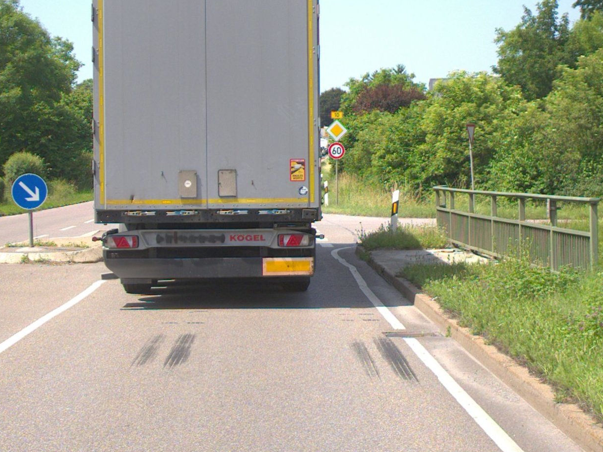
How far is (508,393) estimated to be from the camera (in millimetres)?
12060

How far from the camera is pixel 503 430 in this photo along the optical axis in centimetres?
1033

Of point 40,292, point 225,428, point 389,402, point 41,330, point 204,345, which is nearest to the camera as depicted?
point 225,428

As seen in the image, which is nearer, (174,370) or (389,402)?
(389,402)

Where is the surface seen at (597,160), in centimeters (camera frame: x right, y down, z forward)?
(982, -216, 5610)

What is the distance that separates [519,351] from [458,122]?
167 feet

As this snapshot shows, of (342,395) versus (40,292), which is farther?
(40,292)

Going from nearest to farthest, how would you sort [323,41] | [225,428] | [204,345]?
1. [225,428]
2. [204,345]
3. [323,41]

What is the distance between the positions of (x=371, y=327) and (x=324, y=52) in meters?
3.28

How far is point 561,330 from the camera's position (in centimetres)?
1340

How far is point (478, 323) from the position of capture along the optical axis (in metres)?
15.5

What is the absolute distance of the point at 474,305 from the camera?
16.3 meters

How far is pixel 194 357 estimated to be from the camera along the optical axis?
1422 centimetres

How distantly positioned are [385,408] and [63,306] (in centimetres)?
837

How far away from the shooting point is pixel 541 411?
36.8ft

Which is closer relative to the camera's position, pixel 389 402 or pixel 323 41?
pixel 389 402

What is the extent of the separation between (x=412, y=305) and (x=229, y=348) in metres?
4.65

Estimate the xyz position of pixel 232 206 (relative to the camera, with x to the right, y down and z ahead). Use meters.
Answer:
(-0.84, -0.23, 20.60)

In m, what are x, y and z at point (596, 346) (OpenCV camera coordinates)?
(2.13, 0.86, 12.20)

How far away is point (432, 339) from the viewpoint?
15.6 metres

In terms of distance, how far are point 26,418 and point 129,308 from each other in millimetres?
8113

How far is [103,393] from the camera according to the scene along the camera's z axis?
11900 mm

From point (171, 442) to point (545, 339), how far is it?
13.9ft
